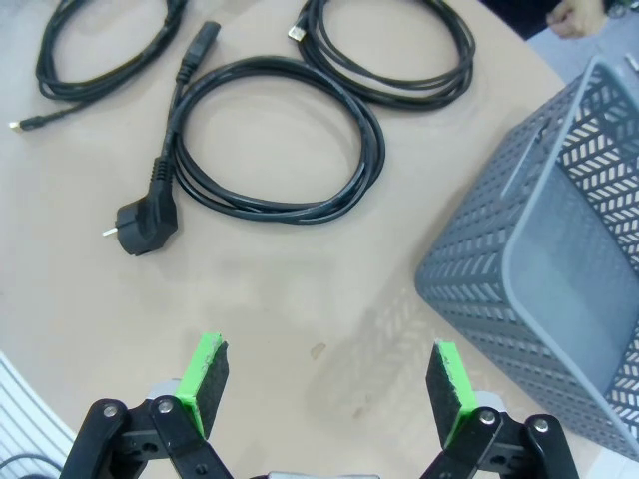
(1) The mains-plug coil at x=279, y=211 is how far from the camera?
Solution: About 25.5 centimeters from the camera.
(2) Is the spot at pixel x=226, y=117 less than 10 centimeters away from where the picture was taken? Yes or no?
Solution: no
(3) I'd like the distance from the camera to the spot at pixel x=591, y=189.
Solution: Approximately 29.4 centimeters.
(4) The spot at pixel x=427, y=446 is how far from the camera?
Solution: About 25.9 centimeters from the camera.
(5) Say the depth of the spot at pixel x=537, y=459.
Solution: 7.0 centimeters.
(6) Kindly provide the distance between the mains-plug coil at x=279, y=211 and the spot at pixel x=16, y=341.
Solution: Around 24.9 centimeters, point to point.
